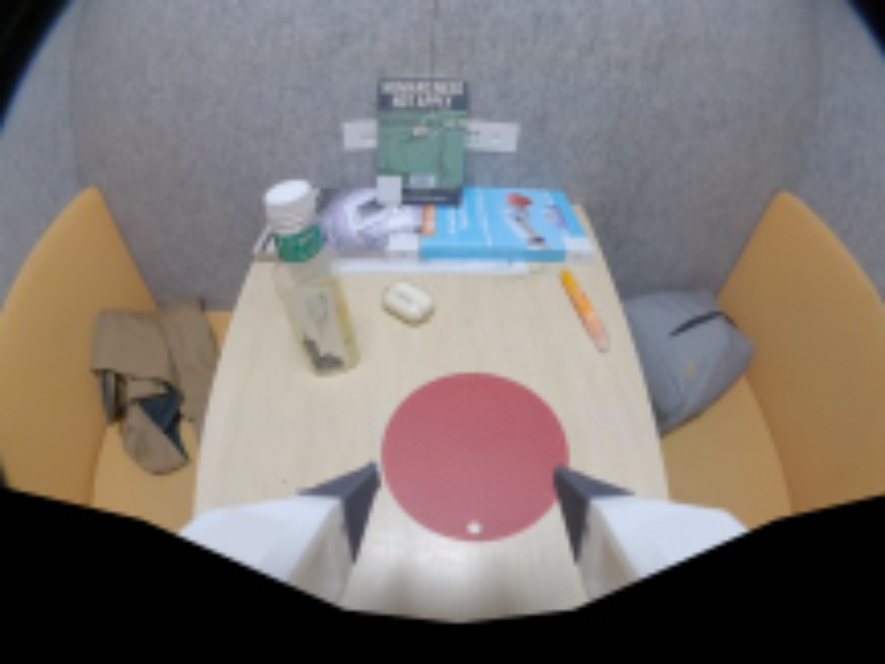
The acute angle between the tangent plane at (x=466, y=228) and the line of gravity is 89°.
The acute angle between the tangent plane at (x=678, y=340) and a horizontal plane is 12°.
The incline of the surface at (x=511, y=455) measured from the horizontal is 0°.
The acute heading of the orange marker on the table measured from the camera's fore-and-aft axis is 11°.
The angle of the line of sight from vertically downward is 40°.
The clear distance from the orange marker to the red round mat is 11 cm.
